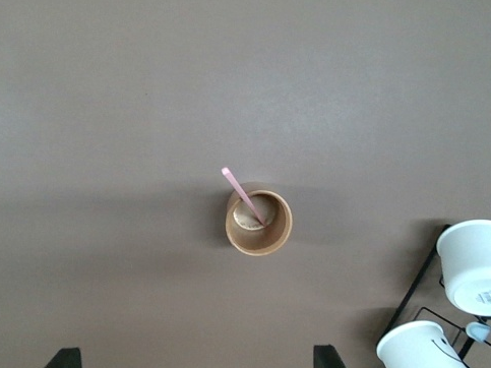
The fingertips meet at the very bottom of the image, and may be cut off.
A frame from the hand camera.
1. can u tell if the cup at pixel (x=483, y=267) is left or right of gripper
Right, I think.
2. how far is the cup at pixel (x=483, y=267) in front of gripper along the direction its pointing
Estimated 0.276 m.
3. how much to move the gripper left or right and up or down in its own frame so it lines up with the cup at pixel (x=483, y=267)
Shift 0.309 m right and 0.040 m down.
